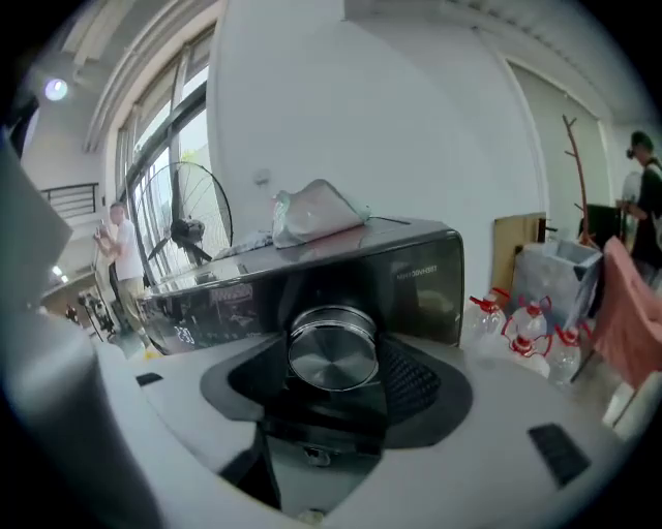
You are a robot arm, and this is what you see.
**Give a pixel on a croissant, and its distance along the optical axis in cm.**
croissant not visible

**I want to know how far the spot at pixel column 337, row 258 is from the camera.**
9.1 cm

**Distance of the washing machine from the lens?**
not in frame

